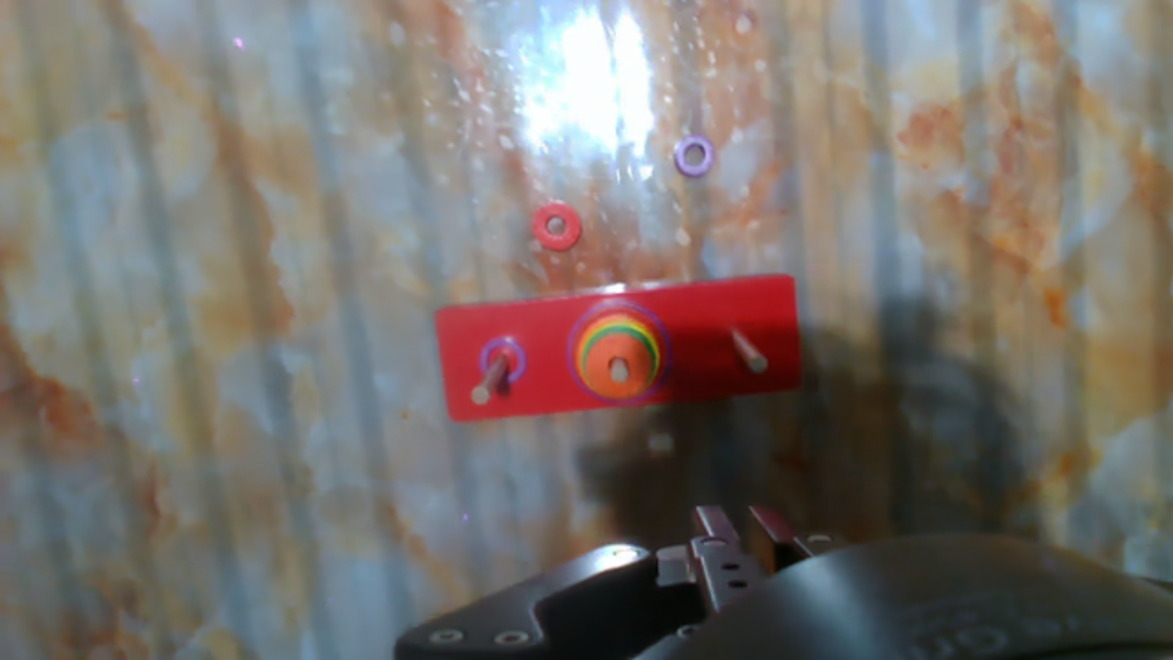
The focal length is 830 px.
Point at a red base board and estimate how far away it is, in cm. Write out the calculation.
Location: (746, 303)
Opposite edges: (441, 363), (797, 331)
Size in pixels = sqrt((797 - 441)^2 + (363 - 331)^2) = 357 px
Actual size: about 18.0 cm
Depth = focal length * actual size / size in pixels = 830 * 18.0 / 357 = 41.8 cm
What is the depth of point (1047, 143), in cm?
40.2
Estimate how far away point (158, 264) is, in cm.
42.2
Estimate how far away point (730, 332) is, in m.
0.411
